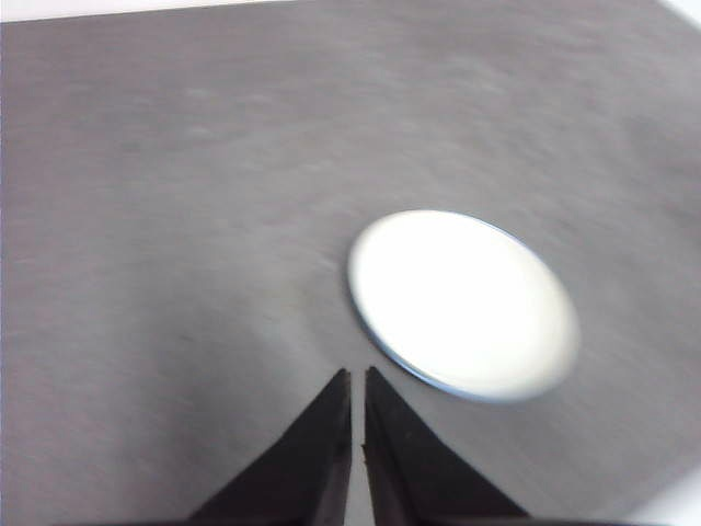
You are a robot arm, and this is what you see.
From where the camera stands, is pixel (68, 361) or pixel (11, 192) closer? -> pixel (68, 361)
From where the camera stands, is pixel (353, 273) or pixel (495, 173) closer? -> pixel (353, 273)
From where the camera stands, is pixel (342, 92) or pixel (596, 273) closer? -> pixel (596, 273)
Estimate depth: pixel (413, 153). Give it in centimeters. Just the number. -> 61.4
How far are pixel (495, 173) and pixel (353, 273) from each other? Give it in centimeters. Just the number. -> 24.5
